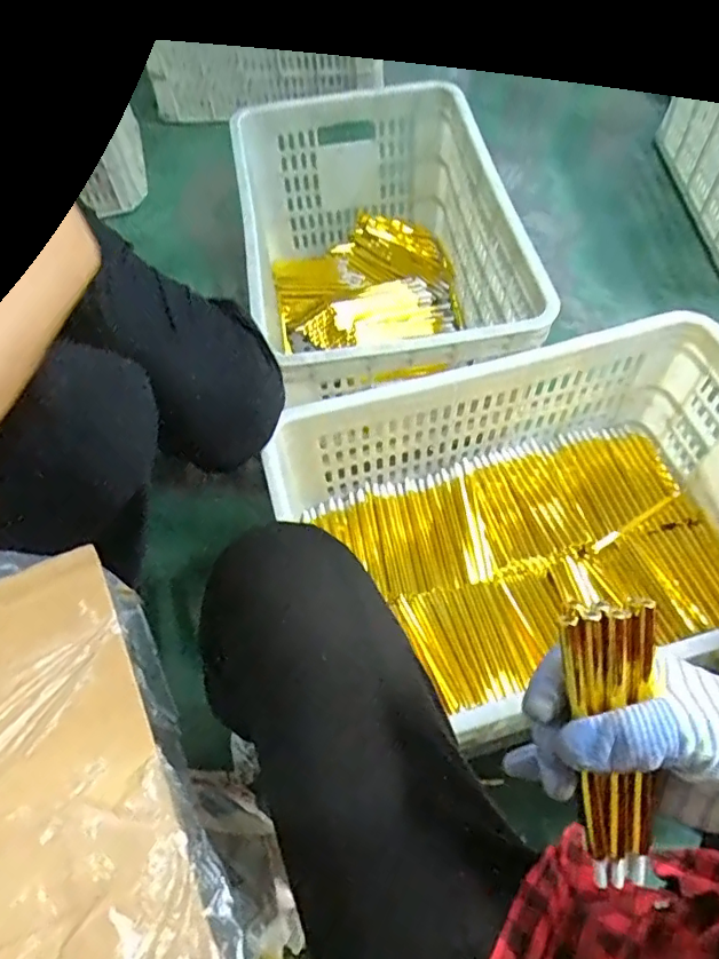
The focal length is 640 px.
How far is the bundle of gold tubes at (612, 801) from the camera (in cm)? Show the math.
Endpoints: (607, 603), (607, 888)
Physical size ≈ 14.3 cm
Apparent size = 888 - 603 = 285 px
Distance from the camera = focal length · physical size / apparent size = 640 · 14.3 / 285 = 32.1 cm
